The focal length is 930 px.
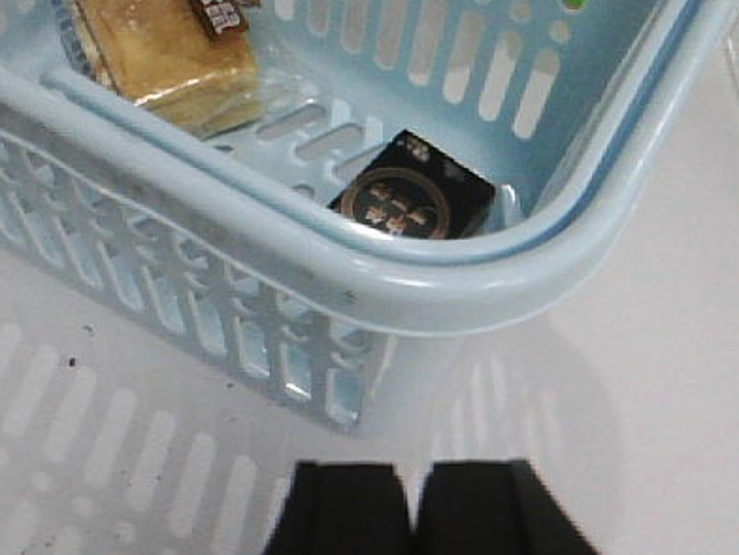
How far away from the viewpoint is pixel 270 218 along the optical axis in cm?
21.7

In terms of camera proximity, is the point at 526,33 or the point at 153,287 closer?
the point at 153,287

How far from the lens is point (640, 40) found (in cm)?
27.5

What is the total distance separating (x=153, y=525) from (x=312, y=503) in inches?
10.96

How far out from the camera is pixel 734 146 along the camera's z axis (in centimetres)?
48.8

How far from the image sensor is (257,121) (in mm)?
456

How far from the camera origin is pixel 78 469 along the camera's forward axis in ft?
1.211

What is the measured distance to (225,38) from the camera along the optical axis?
0.411 meters

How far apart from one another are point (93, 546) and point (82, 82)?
7.71 inches

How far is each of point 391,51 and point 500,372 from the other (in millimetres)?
164

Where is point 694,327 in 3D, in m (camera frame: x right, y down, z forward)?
(0.151, 0.023, 0.429)

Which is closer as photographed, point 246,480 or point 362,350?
point 362,350

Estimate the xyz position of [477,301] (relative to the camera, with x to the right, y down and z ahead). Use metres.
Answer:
(0.025, 0.005, 0.214)

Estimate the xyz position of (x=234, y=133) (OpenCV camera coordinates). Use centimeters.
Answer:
(-6.5, -7.0, 45.1)

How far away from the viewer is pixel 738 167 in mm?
481

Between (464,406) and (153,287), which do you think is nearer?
(153,287)

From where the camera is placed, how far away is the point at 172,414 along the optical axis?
383 millimetres

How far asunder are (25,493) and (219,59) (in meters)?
0.196

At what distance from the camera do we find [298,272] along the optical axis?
219 mm

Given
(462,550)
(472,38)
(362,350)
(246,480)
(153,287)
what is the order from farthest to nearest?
(472,38) → (246,480) → (153,287) → (362,350) → (462,550)

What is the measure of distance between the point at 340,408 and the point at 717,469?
16.6cm

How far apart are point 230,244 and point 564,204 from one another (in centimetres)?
8.2

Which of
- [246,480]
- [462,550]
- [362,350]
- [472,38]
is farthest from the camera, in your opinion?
[472,38]
